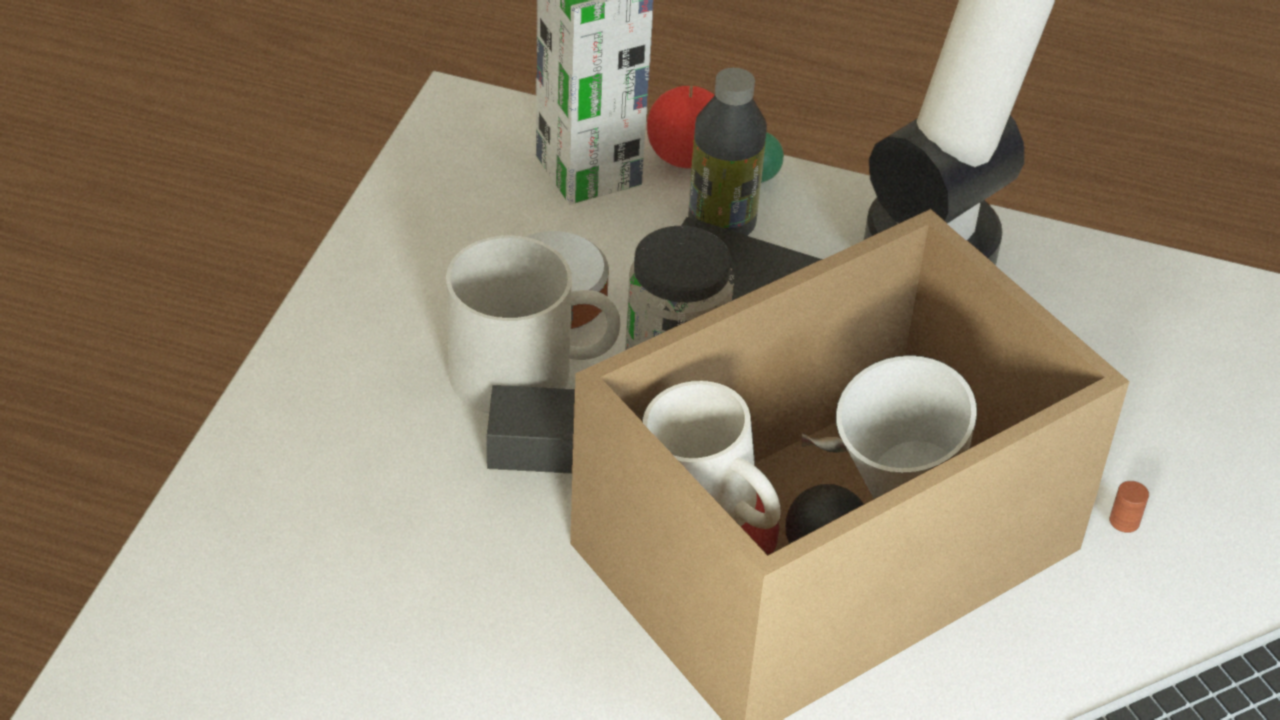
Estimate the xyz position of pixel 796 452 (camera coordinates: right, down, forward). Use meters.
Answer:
(0.114, 0.067, 1.585)

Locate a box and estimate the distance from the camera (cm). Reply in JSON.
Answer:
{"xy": [531, 429], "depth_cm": 154.4}

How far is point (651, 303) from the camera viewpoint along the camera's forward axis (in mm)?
1528

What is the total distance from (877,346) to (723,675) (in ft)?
1.006

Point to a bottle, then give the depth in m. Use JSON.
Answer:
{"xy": [728, 155], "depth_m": 1.685}

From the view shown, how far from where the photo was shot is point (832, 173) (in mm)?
1814

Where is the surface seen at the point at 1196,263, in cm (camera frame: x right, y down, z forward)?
(44.9, -7.8, 175.5)

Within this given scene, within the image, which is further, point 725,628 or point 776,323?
point 776,323

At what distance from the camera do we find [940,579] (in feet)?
4.693

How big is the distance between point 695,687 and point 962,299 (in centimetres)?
33.0

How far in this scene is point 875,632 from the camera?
142.2cm

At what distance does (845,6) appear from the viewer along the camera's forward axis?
10.181 feet

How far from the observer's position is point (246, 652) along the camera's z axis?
144.0cm

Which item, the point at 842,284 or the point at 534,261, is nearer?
the point at 842,284

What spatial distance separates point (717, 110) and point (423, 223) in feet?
0.848

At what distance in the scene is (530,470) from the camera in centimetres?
156.3

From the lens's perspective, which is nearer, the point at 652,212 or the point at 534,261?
the point at 534,261

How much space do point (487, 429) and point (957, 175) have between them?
405mm

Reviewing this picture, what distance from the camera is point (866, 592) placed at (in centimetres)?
137.8
